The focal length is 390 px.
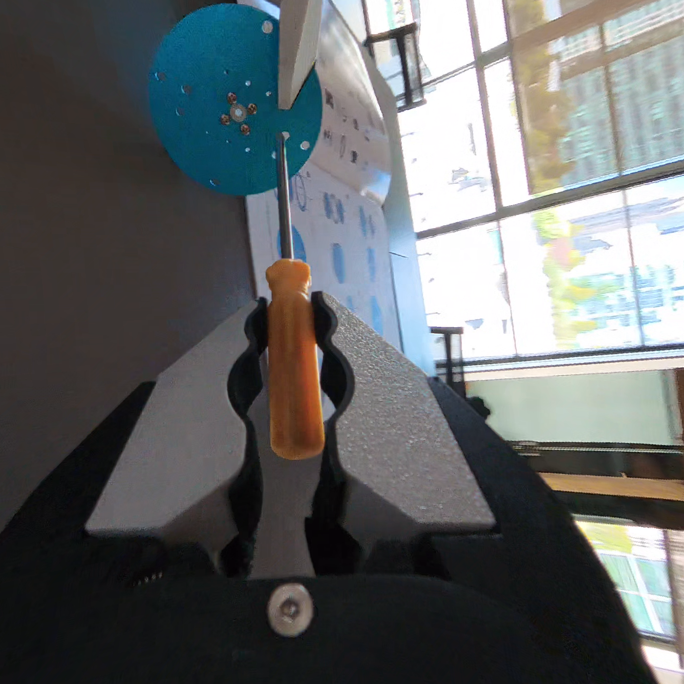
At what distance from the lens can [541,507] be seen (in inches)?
2.82

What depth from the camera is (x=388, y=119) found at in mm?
577

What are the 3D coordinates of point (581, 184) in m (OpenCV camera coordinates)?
(1.718, -1.171, 3.124)

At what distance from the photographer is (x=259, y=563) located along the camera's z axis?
215mm

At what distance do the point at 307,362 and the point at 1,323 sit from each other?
99 millimetres

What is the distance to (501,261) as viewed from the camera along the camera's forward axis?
11.167 ft

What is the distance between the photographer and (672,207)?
2.94 m

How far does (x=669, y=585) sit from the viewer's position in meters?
3.09

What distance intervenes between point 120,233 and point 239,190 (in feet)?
0.24

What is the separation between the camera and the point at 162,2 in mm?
190

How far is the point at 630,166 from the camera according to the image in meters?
3.00

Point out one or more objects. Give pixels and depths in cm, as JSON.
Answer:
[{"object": "screwdriver", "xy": [294, 369], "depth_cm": 12.6}, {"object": "blue plate", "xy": [214, 100], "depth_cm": 17.2}]

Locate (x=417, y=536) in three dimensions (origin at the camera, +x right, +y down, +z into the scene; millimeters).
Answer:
(11, 31, 66)

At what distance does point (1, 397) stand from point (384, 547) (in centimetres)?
12.3

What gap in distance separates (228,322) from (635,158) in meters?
3.73
